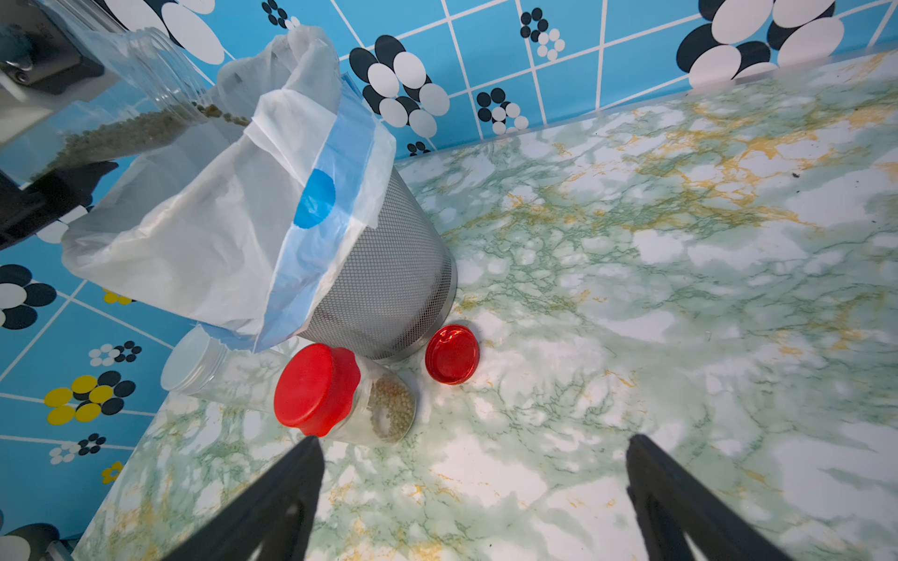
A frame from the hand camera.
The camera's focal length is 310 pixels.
Seen from the camera, the red lid seen at x=319, y=378 lies at a depth of 26.0 cm.
Straight-line range from the fingertips to the white bag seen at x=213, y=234: 19.5 cm.
To center on the jar seen at x=341, y=398, the arm must translate left.
Lining my fingers up with the red lid seen at x=319, y=378 takes a sideways move of 12.4 cm left.
The jar seen at x=341, y=398 lies ahead of the gripper tips, along the gripper axis, by 12.8 cm.
